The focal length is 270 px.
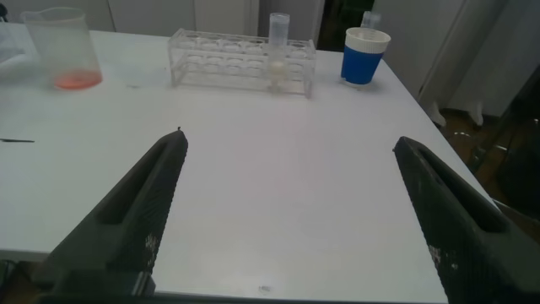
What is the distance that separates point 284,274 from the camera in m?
0.232

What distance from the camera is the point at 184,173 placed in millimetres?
315

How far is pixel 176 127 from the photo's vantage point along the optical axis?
1.242 ft

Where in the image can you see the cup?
(364, 55)

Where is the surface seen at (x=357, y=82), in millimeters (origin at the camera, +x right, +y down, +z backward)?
(167, -135, -510)

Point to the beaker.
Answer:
(62, 51)

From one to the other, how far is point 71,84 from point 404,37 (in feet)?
5.036

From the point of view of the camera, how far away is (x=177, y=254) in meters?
0.240

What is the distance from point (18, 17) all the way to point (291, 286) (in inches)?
63.10

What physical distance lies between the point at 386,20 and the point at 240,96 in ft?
4.286

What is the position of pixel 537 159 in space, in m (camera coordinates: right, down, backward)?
(1.182, 0.018, -1.188)

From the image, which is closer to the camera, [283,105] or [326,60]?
[283,105]

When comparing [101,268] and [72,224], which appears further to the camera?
[72,224]

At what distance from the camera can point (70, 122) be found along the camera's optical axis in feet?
1.214

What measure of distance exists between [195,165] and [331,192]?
16.1 cm

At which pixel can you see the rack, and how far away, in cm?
[228, 58], 46.4 cm

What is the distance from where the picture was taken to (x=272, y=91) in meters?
0.476

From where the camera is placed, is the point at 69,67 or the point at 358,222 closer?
the point at 358,222

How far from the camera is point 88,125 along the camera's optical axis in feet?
1.208

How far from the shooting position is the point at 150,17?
1294mm
